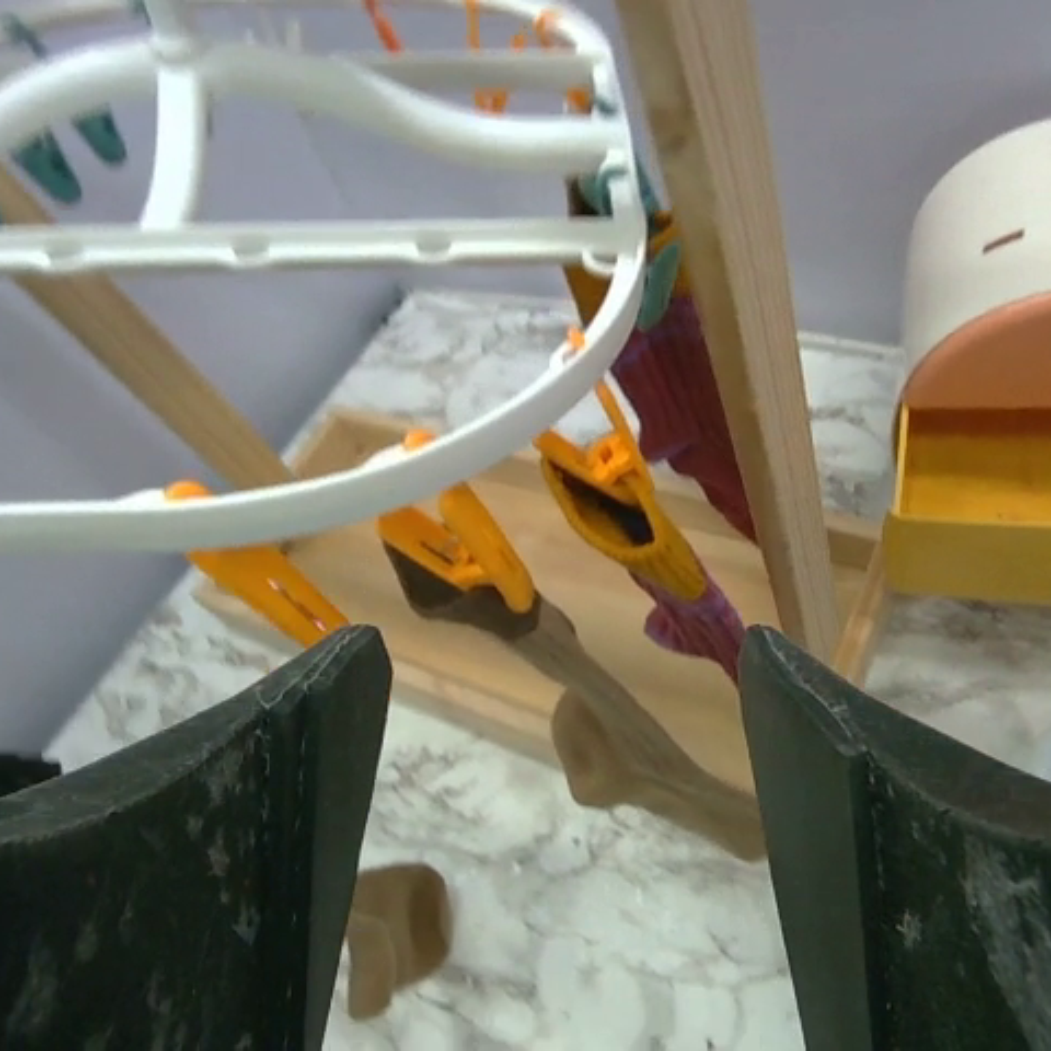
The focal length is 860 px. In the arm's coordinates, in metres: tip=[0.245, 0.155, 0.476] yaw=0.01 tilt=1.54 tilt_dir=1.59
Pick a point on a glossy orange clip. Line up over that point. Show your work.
Glossy orange clip: pixel (241, 563)
Where the gripper would land: (807, 1034)
Gap right in the image ~ -0.100 m
Gap up in the image ~ 0.060 m
Image right, in the arm's axes = (cos(yaw), sin(yaw)) = (cos(0.01), sin(0.01)) = (1.000, 0.010)
Image up, in the arm's axes = (-sin(yaw), cos(yaw)) = (-0.010, 1.000)
Move = gap right * image right + gap up * image up = -0.100 * (1.000, 0.010) + 0.060 * (-0.010, 1.000) = (-0.101, 0.059) m
Target = tip + move = (0.245, 0.155) + (-0.101, 0.059) = (0.144, 0.214) m
Length of the move = sqrt((-0.101)**2 + 0.059**2) = 0.117 m
Lined up before the move (within 0.02 m)? 0.117 >= 0.02, so no
